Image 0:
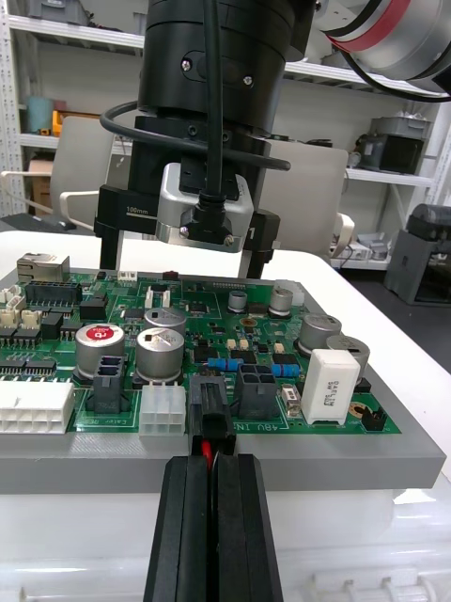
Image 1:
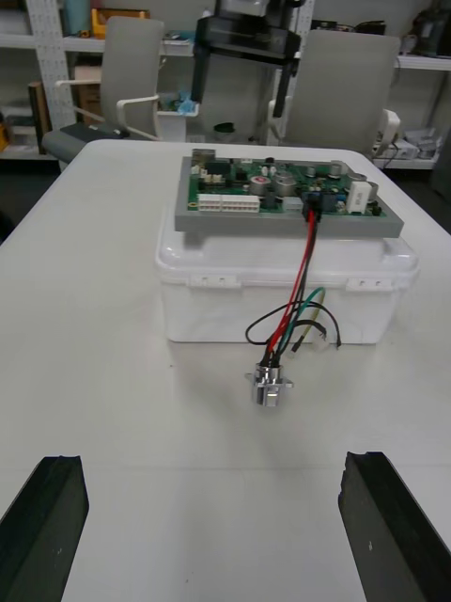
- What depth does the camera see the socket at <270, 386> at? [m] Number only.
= 0.30
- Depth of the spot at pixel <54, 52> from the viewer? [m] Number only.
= 2.12
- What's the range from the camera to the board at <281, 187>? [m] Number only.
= 0.33
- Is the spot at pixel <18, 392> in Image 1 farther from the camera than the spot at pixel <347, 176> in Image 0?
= no
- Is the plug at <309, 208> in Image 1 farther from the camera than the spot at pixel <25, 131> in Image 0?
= no
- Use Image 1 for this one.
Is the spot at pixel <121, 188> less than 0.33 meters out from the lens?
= no
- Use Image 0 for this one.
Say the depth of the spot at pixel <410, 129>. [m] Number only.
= 2.48
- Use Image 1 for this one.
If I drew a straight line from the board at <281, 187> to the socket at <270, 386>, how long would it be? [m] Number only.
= 0.17
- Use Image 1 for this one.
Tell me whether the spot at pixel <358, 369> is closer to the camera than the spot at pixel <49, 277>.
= yes
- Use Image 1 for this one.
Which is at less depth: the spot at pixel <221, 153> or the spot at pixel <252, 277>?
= spot at pixel <252, 277>
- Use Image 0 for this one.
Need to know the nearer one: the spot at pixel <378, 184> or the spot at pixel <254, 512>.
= spot at pixel <254, 512>
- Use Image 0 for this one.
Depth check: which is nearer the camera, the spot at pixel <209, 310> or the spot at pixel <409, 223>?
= spot at pixel <209, 310>
